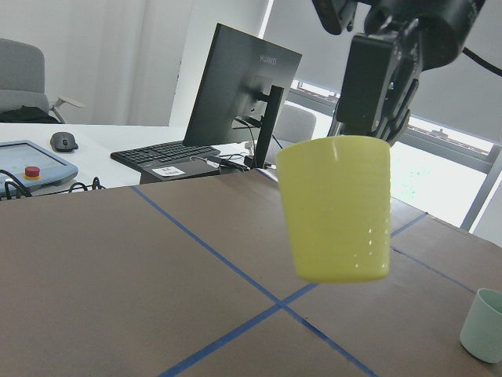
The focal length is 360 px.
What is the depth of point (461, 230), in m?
1.052
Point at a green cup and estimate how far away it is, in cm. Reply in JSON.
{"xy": [481, 330], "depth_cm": 51.3}
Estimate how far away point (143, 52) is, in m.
2.278
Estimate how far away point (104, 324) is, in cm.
40.1
